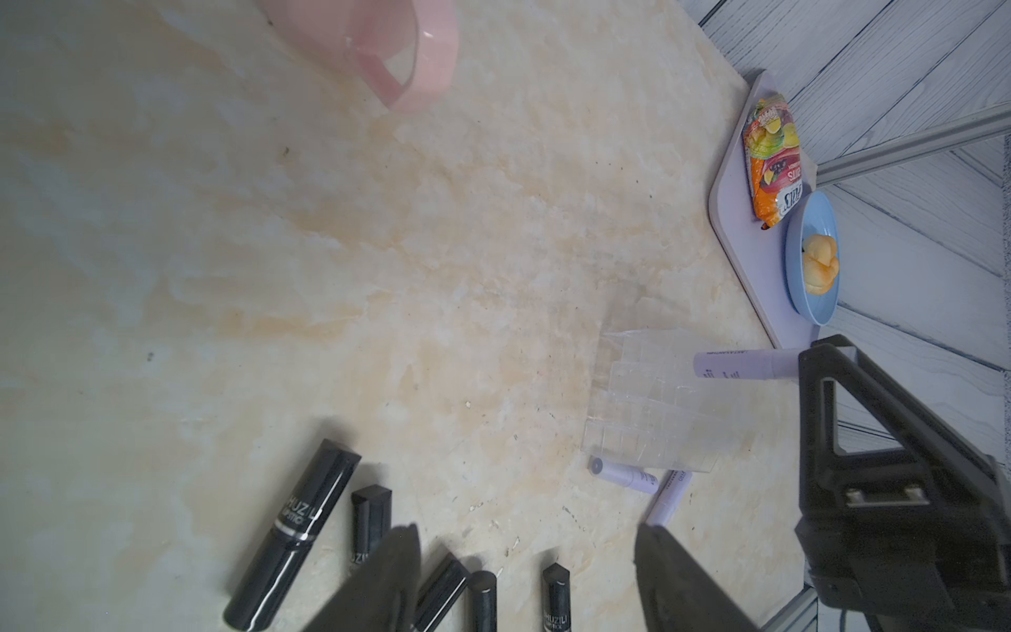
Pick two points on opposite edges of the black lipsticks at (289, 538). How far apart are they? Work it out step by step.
Physical size ≈ 1.9 cm
Opposite edges: (271, 528), (310, 549)
Size in pixels = √((310 - 271)² + (549 - 528)²) = 44 px
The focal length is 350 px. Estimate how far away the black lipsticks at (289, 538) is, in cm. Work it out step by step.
Depth = focal length × physical size / size in pixels = 350 × 1.9 / 44 = 15.1 cm
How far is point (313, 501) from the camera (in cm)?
16.2
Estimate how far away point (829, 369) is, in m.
0.17
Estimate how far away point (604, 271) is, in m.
0.30
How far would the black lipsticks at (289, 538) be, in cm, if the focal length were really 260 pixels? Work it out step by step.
Depth = focal length × physical size / size in pixels = 260 × 1.9 / 44 = 11.2 cm
